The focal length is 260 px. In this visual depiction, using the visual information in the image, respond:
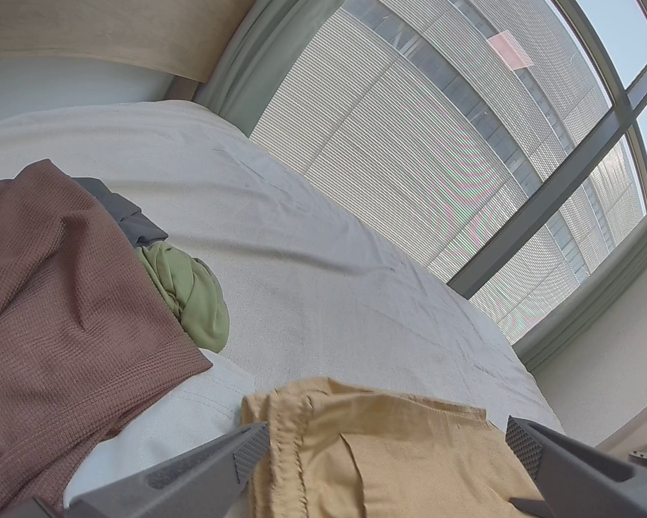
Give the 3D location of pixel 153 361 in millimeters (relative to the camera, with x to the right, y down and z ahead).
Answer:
(-121, 65, 158)

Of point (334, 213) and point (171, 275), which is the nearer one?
point (171, 275)

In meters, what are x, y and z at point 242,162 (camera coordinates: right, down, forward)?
(-0.230, -0.269, 0.713)

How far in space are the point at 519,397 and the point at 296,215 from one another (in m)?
0.899

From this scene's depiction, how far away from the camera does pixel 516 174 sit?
1081 mm

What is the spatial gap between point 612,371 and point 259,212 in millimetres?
2265

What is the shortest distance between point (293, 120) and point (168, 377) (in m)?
1.102

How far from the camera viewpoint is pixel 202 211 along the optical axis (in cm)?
40.7

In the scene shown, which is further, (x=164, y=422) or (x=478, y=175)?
(x=478, y=175)

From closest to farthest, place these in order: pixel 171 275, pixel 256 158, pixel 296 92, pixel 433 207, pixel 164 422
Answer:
1. pixel 164 422
2. pixel 171 275
3. pixel 256 158
4. pixel 296 92
5. pixel 433 207

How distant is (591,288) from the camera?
111.7cm

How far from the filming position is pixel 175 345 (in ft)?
0.602

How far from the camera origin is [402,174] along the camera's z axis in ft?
3.696

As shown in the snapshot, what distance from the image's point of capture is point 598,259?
3.781 feet

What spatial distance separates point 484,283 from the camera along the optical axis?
1.265m

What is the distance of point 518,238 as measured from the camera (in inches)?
44.57

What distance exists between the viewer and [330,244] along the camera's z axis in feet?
2.072

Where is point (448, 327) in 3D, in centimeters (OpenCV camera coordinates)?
(37.3, 20.4, 69.1)

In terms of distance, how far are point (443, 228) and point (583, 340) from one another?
149.3 cm

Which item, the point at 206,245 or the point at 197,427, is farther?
the point at 206,245

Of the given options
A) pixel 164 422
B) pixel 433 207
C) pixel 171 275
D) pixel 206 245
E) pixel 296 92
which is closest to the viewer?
pixel 164 422

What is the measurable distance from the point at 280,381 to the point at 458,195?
4.037 feet

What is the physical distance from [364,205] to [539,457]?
46.99 inches
